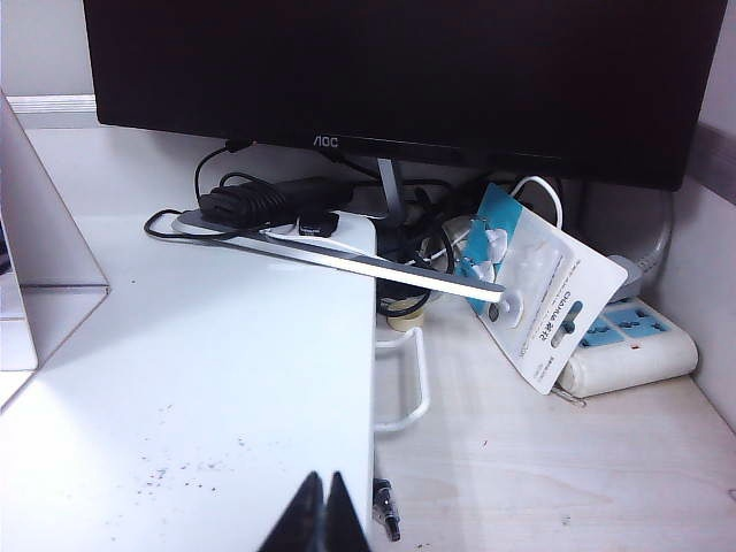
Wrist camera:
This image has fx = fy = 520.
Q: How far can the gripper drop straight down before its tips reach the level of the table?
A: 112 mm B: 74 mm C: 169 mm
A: C
